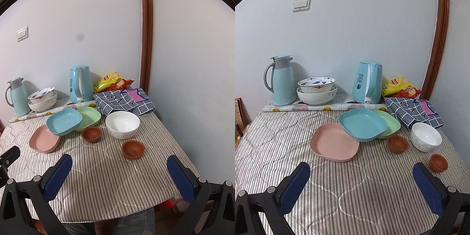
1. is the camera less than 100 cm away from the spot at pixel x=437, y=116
yes
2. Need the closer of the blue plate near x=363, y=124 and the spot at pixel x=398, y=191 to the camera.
the spot at pixel x=398, y=191
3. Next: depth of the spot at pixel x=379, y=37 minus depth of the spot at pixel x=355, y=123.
around 13.7 cm
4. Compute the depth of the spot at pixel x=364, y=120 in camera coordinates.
around 42.3 cm
